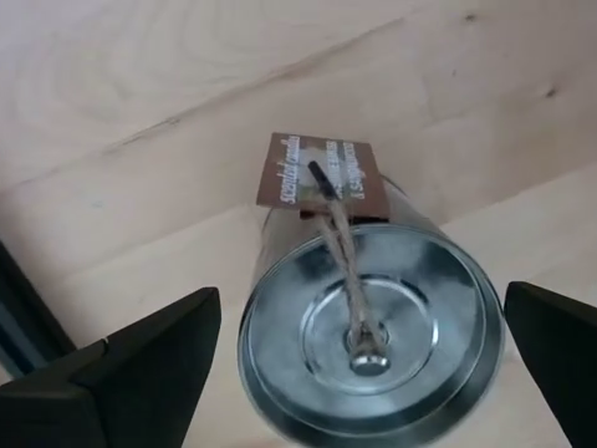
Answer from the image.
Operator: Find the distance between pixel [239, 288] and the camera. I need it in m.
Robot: 0.201 m
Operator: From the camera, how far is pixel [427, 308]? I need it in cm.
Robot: 10.8 cm
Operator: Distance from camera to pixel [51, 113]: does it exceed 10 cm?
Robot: yes
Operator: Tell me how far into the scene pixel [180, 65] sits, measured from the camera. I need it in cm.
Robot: 16.6 cm
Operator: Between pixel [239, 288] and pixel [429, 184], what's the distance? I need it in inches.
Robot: 4.1 in
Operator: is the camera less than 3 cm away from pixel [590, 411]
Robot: no
